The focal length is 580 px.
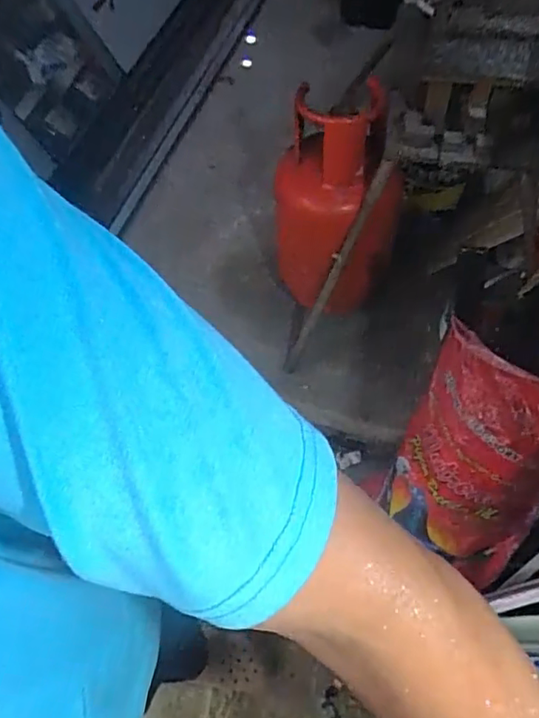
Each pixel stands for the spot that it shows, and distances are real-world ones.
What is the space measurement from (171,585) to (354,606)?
0.241 feet

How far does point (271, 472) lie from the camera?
0.201 m

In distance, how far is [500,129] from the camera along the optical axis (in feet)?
3.392

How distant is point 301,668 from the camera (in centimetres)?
118.2

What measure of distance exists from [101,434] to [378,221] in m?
1.167

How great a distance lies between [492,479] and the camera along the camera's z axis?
87.0cm

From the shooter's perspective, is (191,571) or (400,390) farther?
(400,390)

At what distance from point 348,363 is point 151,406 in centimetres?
131.6

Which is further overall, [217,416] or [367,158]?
[367,158]

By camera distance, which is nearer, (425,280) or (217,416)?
(217,416)

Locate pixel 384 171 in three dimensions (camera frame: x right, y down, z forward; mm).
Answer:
(233, -377, 1163)

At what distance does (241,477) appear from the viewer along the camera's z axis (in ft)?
0.633

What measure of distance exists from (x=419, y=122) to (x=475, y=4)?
0.215m

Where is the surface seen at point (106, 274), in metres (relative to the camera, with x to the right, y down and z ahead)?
(-0.049, -0.025, 0.174)

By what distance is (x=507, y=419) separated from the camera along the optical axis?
82.1cm

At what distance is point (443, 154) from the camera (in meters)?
1.077

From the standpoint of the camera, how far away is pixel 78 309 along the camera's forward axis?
162 mm

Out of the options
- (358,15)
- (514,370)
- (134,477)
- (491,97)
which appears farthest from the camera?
(358,15)

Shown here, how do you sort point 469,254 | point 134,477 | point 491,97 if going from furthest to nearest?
1. point 469,254
2. point 491,97
3. point 134,477

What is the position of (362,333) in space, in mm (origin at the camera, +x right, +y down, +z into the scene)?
(231, -64, 1425)

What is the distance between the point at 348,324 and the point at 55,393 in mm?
1307

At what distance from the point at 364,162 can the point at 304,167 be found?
226 millimetres

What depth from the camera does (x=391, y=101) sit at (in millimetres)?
1076
